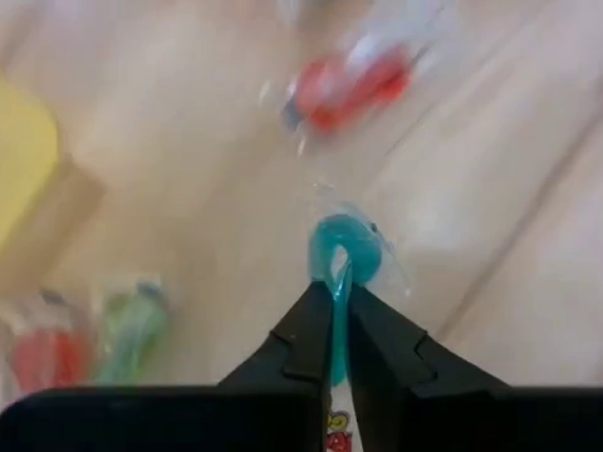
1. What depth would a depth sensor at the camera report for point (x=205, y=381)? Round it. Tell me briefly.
6 inches or so.
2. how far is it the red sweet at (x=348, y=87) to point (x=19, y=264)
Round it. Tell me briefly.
Around 6 inches.
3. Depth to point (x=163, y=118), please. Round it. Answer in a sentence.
That's 6 inches.
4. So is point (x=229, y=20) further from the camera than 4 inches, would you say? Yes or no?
Yes.
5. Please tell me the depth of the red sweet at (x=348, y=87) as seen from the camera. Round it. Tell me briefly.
Roughly 6 inches from the viewpoint.
